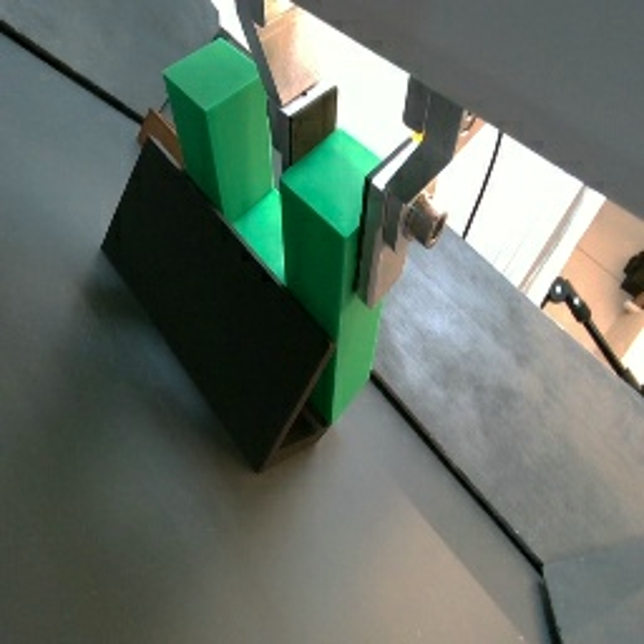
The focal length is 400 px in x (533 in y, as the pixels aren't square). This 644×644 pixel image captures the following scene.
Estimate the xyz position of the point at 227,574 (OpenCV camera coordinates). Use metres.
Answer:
(-0.024, 0.053, 0.110)

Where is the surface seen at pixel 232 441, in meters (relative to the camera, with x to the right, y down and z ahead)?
(-0.033, 0.035, 0.158)

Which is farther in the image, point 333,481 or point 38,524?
point 333,481

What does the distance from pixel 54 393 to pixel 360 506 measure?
13.5 centimetres

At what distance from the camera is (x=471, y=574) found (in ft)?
0.730

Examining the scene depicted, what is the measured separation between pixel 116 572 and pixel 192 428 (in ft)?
0.186

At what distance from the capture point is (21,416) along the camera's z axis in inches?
3.98

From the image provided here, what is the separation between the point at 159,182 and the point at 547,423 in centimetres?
36.7

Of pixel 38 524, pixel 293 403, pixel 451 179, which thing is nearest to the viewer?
pixel 38 524

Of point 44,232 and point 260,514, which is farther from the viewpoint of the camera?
point 44,232

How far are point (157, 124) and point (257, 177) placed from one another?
271 millimetres

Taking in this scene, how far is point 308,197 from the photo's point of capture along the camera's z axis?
4.98 inches

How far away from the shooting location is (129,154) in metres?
0.353

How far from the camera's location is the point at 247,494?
141mm

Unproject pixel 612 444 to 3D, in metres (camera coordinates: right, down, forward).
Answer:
(0.281, 0.084, 0.368)

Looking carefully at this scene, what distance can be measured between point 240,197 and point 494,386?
302 mm

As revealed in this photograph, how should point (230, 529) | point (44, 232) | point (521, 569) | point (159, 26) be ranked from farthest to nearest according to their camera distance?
point (159, 26)
point (521, 569)
point (44, 232)
point (230, 529)

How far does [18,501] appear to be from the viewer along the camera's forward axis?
0.283 feet

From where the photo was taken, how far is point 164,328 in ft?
0.575

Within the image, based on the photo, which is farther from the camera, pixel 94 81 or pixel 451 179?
pixel 451 179

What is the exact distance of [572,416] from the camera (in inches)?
14.82

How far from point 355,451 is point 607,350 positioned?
62.9 cm

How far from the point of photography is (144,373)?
14.9 cm
